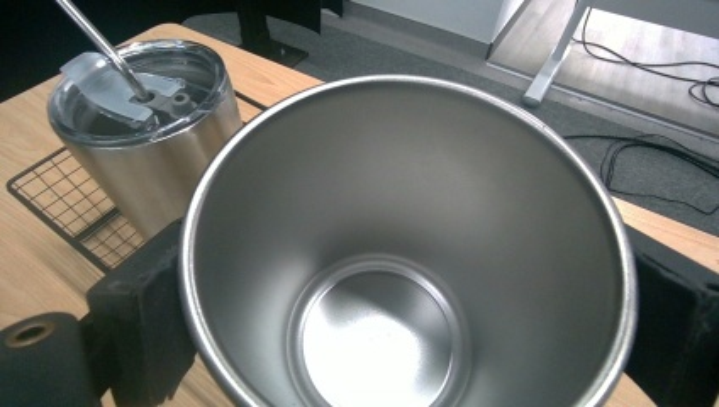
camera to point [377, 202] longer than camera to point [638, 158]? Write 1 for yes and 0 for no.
0
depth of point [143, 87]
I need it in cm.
19.1 centimetres
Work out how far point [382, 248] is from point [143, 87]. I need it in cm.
16.0 centimetres
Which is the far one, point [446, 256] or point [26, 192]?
Point [26, 192]
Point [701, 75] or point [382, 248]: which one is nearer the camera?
Point [382, 248]
